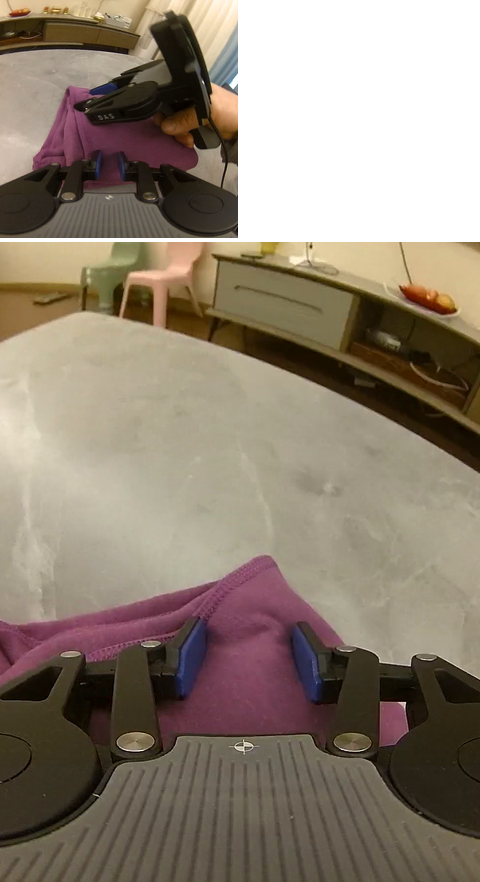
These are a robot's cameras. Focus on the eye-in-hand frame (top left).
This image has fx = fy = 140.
Operator: Tell me the distance from the viewpoint to the long sideboard near (72,31). Round it. Reply in plain English.
Robot: Around 41 inches.
Operator: Which one is closer up, the spot at pixel (104,6) or the grey marble table near (17,91)? Reply in plain English.
Robot: Looks like the grey marble table near (17,91).
Operator: Does the camera see the spot at pixel (95,8) from a shorter distance than the spot at pixel (6,164)?
Robot: nope
Operator: Give an estimate of the distance between the long sideboard near (72,31) and the spot at pixel (110,58). Round it. Reply in plain English.
Robot: Looks like 38 inches.
Operator: What is the depth value of the spot at pixel (110,58)? Round it. Reply in plain English.
Robot: That's 17 inches.
